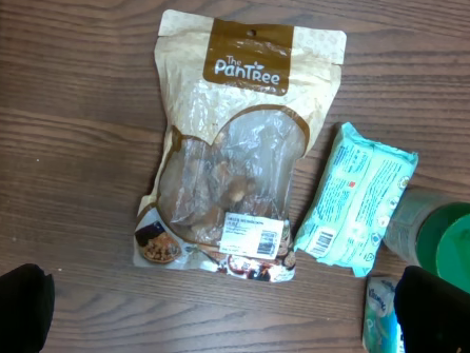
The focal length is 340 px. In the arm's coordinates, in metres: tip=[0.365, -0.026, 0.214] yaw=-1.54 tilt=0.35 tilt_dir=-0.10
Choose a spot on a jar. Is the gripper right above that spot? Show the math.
Jar: at (449, 236)
Spot straight below the gripper: (201, 181)
Offset right in the image: about 0.176 m
Offset up in the image: about -0.032 m
Image right, in the arm's axes = (cos(yaw), sin(yaw)) = (cos(-1.54), sin(-1.54)) = (0.031, -1.000)
Image up, in the arm's axes = (-sin(yaw), cos(yaw)) = (1.000, 0.031)
Move = offset right * image right + offset up * image up = 0.176 * (0.031, -1.000) + (-0.032) * (1.000, 0.031) = (-0.027, -0.177) m
New position = tip + move = (0.365, -0.026) + (-0.027, -0.177) = (0.338, -0.203) m
Distance to move = sqrt((-0.027)^2 + (-0.177)^2) = 0.179 m
Lined up (within 0.02 m)? 0.179 >= 0.02, so no
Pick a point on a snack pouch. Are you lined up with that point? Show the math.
Snack pouch: at (250, 75)
Spot straight below the gripper: (201, 181)
Offset right in the image: about 0.039 m
Offset up in the image: about 0.087 m
Image right, in the arm's axes = (cos(yaw), sin(yaw)) = (cos(-1.54), sin(-1.54)) = (0.031, -1.000)
Image up, in the arm's axes = (-sin(yaw), cos(yaw)) = (1.000, 0.031)
Move = offset right * image right + offset up * image up = 0.039 * (0.031, -1.000) + 0.087 * (1.000, 0.031) = (0.088, -0.036) m
New position = tip + move = (0.365, -0.026) + (0.088, -0.036) = (0.453, -0.062) m
Distance to move = sqrt(0.088^2 + (-0.036)^2) = 0.095 m
Lined up (within 0.02 m)? 0.095 >= 0.02, so no
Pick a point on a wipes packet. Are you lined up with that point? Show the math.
Wipes packet: at (382, 336)
Spot straight below the gripper: (201, 181)
Offset right in the image: about 0.160 m
Offset up in the image: about -0.139 m
Image right, in the arm's axes = (cos(yaw), sin(yaw)) = (cos(-1.54), sin(-1.54)) = (0.031, -1.000)
Image up, in the arm's axes = (-sin(yaw), cos(yaw)) = (1.000, 0.031)
Move = offset right * image right + offset up * image up = 0.160 * (0.031, -1.000) + (-0.139) * (1.000, 0.031) = (-0.134, -0.164) m
New position = tip + move = (0.365, -0.026) + (-0.134, -0.164) = (0.231, -0.190) m
Distance to move = sqrt((-0.134)^2 + (-0.164)^2) = 0.212 m
Lined up (within 0.02 m)? 0.212 >= 0.02, so no
